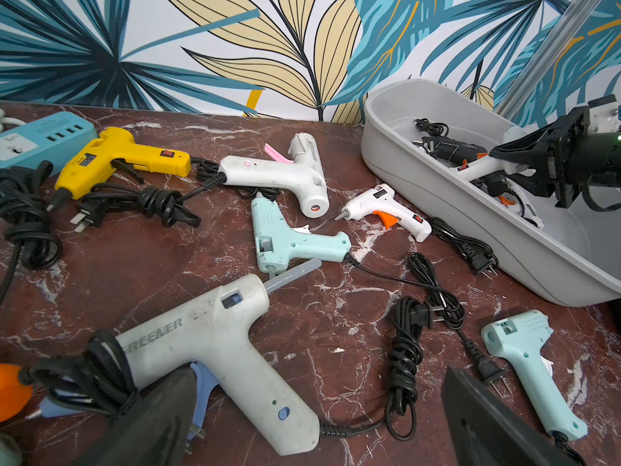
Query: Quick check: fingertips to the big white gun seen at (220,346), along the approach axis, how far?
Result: 8.8 centimeters ahead.
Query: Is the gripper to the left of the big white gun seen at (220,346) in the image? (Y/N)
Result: N
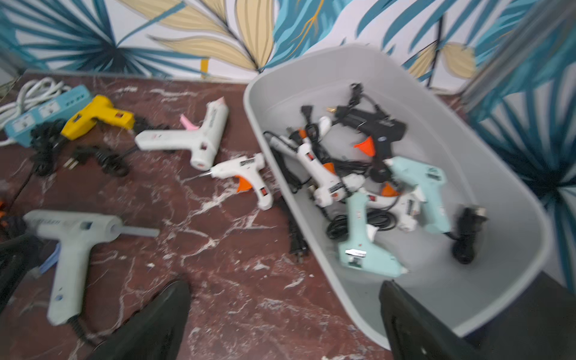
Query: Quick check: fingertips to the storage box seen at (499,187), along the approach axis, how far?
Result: 22.7 centimeters ahead.
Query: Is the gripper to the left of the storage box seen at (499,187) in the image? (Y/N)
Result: Y
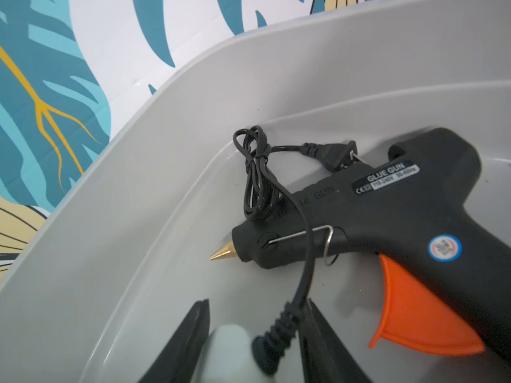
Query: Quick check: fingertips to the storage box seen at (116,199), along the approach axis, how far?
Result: 8.4 centimeters ahead.
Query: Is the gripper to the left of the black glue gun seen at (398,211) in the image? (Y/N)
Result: Y
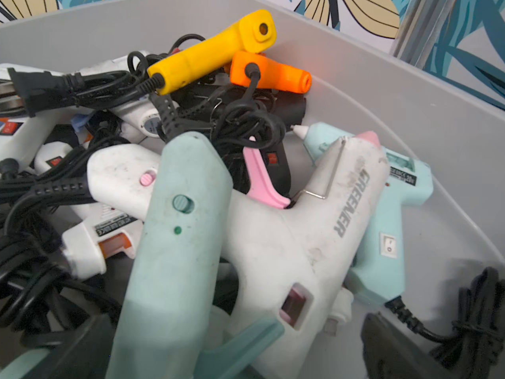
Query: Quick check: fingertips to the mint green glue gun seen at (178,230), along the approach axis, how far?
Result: 1.8 centimeters ahead.
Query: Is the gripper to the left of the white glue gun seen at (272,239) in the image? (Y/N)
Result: Y
